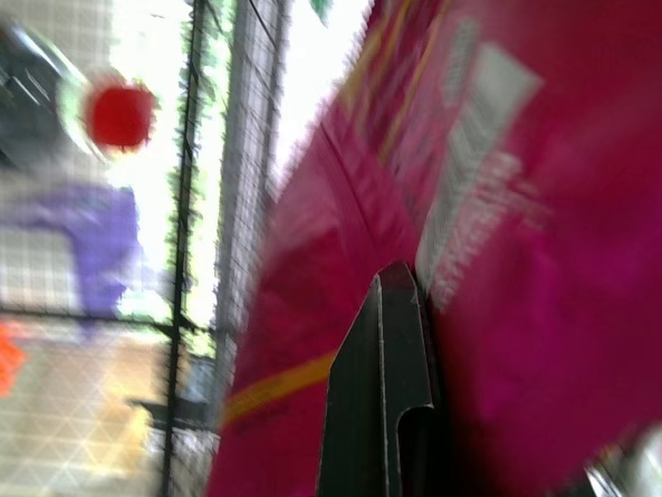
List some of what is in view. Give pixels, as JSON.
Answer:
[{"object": "pink bag", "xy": [520, 201]}]

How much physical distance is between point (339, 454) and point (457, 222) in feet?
0.133

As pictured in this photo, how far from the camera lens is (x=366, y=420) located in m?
0.064

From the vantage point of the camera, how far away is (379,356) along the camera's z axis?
2.73 inches

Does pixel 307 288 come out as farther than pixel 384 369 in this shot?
Yes

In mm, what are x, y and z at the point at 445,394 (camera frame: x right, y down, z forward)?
(17, 22, 67)

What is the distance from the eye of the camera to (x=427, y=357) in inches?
2.64

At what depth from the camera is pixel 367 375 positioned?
0.226 ft

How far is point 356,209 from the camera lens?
5.31 inches

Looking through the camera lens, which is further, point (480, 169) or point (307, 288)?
point (307, 288)

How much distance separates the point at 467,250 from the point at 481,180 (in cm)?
1.2

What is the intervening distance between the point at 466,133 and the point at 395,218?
0.039m

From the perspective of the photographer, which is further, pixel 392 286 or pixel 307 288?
pixel 307 288

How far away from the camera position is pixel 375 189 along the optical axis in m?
0.131

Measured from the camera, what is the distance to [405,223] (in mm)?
110

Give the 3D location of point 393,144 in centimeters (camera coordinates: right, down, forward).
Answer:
(1.8, -3.1, 12.9)

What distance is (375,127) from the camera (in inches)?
5.68
